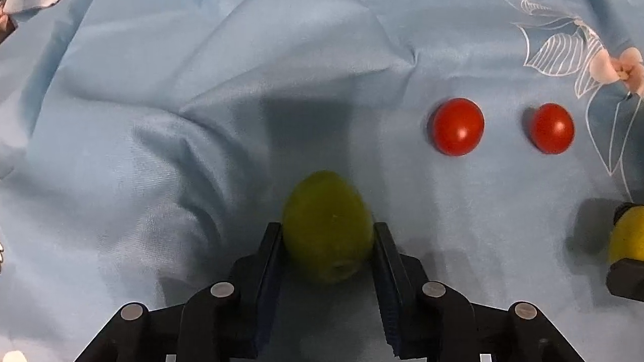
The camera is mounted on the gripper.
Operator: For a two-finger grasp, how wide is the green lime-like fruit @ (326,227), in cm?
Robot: 3.2 cm
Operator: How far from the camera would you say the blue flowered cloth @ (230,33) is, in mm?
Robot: 152 mm
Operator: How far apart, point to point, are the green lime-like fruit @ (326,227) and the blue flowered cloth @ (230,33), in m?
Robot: 0.116 m
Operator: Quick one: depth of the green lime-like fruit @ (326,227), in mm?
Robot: 97 mm
